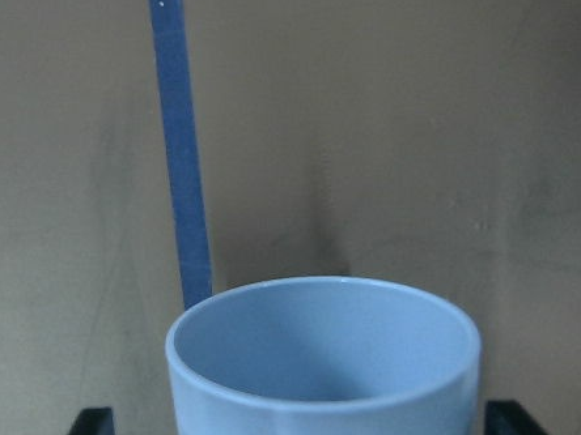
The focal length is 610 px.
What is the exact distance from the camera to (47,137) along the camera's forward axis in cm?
18.5

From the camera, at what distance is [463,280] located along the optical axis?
0.203 meters

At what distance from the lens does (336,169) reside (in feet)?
0.637

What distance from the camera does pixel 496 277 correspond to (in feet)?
0.670

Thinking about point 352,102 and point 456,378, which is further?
point 352,102

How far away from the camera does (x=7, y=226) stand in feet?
0.616

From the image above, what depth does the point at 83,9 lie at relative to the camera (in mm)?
180

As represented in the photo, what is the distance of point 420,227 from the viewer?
0.654 ft

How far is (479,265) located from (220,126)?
0.095m

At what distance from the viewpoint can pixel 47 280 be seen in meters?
0.191

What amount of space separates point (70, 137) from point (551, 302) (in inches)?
6.49

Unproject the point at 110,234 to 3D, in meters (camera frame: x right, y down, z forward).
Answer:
(-0.057, 0.005, 0.191)

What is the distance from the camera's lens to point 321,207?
196 millimetres

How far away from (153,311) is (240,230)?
39 mm

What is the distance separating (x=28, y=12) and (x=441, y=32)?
5.03 inches

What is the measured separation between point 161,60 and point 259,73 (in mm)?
31

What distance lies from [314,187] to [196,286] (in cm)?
5.0

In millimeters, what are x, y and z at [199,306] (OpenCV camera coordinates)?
(-27, 26, 177)

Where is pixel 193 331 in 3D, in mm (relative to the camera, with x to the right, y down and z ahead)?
(-28, 32, 171)

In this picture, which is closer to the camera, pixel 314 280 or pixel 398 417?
pixel 398 417

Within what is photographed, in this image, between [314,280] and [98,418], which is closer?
[98,418]
